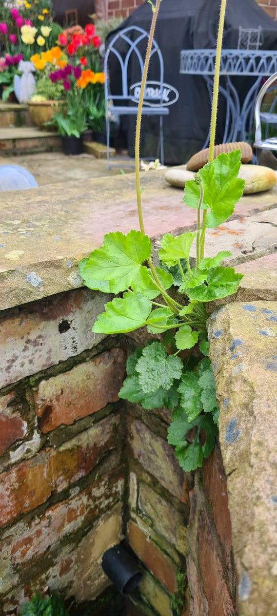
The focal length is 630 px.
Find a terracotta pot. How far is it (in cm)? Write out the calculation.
Pixel: (43, 112)
Opposite edges: (32, 121), (58, 101)
Apparent span = √((58 - 32)² + (121 - 101)²) = 33 px
Actual span ≈ 24.6 cm
Distance = focal length · actual span / apparent span = 630 · 24.6 / 33 = 469.6 cm
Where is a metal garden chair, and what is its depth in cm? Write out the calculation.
Pixel: (123, 73)
Opposite edges: (129, 27), (162, 164)
Apparent span = √((162 - 129)² + (164 - 27)²) = 141 px
Actual span ≈ 90.4 cm
Distance = focal length · actual span / apparent span = 630 · 90.4 / 141 = 403.9 cm
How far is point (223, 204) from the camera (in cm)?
120.4
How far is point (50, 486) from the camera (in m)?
1.655
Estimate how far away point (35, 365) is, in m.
1.491
